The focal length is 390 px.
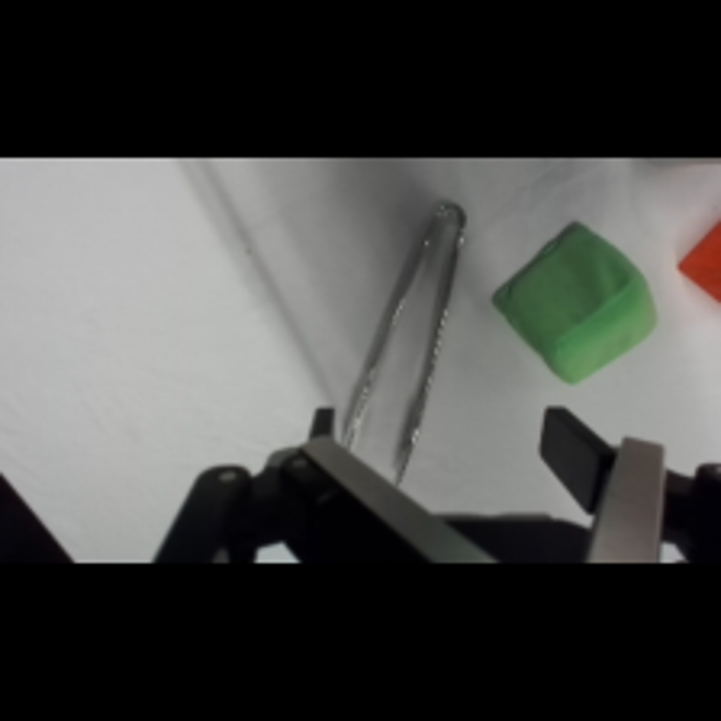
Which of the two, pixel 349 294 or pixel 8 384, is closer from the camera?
pixel 349 294

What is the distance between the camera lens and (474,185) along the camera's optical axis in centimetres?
29.7

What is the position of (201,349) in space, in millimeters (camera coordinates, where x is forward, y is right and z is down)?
(353, -146, -15)

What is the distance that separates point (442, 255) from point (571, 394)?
165 millimetres

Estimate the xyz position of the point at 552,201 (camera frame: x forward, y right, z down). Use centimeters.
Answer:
(29.5, 14.4, -12.5)

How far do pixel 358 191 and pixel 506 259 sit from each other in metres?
0.13

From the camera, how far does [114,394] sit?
37.4 cm

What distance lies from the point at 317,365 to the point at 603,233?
253 mm

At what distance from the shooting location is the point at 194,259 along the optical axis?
0.33 metres

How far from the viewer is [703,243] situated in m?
0.29

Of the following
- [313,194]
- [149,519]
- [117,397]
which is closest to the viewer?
[313,194]

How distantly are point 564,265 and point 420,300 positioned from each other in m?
0.11

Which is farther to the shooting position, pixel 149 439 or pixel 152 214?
pixel 149 439

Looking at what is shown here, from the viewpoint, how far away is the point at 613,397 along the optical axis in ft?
1.10

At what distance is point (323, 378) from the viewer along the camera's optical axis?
351 millimetres

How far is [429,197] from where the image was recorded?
11.88 inches

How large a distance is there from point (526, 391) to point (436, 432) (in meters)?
0.09

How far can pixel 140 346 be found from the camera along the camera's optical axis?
0.36m

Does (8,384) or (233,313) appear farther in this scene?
(8,384)

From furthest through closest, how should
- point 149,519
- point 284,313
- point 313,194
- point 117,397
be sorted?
point 149,519 → point 117,397 → point 284,313 → point 313,194

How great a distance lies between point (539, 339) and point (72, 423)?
44.0 cm

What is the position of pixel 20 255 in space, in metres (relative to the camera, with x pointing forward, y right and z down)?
(0.342, -0.300, -0.097)

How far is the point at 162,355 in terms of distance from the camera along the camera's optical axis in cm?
35.8
